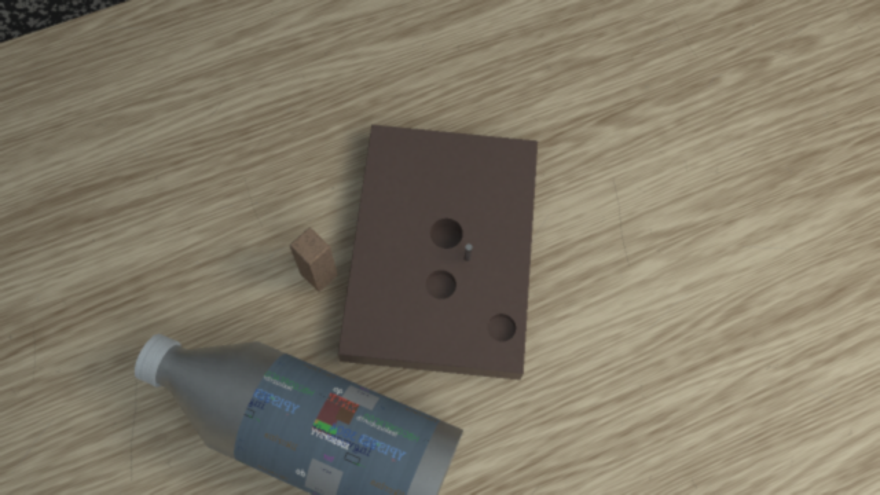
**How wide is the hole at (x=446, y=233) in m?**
0.023

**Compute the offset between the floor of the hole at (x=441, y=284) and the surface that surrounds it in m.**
0.009

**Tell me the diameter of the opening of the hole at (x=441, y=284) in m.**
0.021

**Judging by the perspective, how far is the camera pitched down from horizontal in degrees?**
68

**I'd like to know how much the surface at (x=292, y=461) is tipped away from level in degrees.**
44

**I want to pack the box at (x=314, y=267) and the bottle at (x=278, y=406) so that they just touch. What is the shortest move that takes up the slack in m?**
0.053

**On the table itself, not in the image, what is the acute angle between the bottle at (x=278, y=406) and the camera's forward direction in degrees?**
71

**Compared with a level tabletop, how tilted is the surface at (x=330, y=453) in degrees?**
20

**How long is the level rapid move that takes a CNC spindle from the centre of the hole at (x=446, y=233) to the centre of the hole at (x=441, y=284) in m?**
0.037

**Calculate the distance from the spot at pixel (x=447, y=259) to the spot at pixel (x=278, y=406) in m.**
0.155

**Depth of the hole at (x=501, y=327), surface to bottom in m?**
0.007

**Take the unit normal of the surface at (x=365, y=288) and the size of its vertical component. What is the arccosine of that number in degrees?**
0

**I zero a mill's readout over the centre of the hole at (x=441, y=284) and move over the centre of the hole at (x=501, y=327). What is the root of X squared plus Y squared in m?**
0.049

